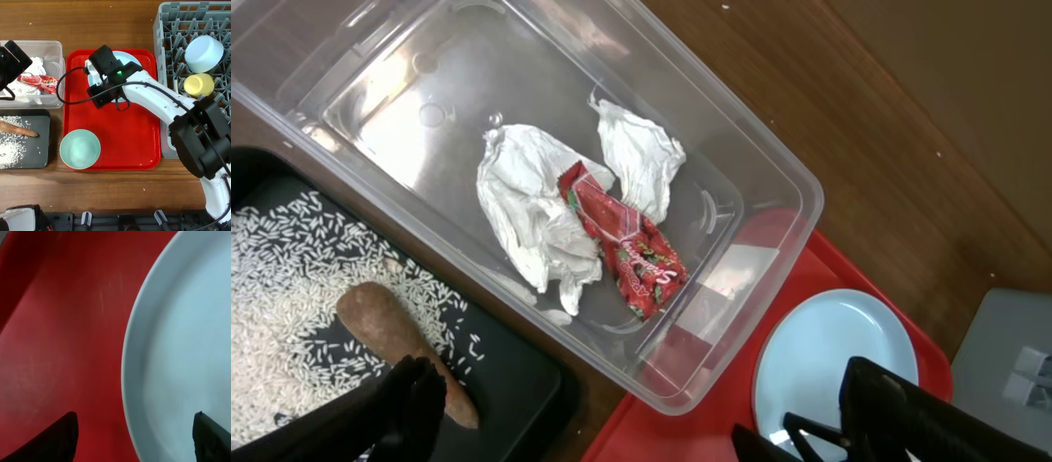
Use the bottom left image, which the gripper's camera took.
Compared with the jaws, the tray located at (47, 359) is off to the left.
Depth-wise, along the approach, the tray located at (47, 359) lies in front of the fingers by 1.7 inches.
